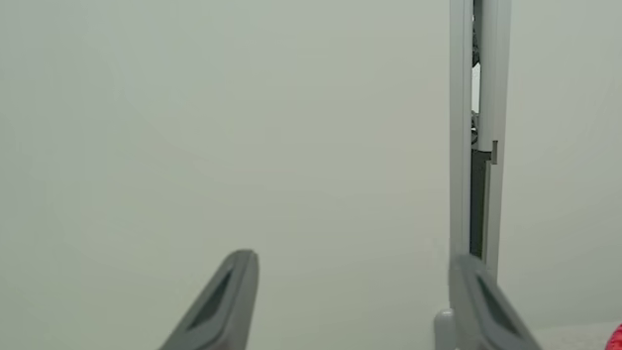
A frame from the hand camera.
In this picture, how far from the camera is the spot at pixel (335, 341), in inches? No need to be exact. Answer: About 30 in.
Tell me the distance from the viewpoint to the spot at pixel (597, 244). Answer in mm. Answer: About 700 mm.
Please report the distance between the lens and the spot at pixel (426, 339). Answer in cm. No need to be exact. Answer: About 75 cm.
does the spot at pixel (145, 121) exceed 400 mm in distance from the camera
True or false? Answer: True.
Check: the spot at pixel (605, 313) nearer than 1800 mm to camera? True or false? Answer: True.
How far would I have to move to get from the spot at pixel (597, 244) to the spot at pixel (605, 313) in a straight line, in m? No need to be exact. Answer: About 0.13 m.
